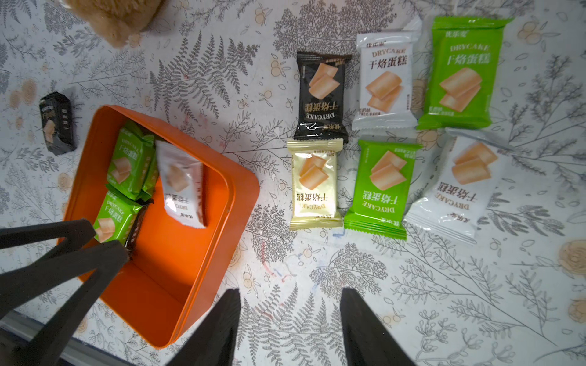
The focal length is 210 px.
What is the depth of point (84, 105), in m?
0.30
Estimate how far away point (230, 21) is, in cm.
23.7
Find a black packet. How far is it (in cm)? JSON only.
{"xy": [320, 125], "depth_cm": 19.7}
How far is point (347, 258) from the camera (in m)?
0.21
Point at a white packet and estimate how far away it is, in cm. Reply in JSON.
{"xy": [180, 166], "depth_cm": 23.3}
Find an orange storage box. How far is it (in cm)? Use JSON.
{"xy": [161, 291], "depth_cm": 26.4}
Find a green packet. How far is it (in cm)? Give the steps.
Location: (387, 159)
Edges: (374, 233), (390, 143)
Size in the image = √((390 - 374)² + (233 - 143)²) = 91 px
Real size ≈ 7.7 cm
Distance from the camera = focal length · real size / size in the image = 210 · 7.7 / 91 = 17.8 cm
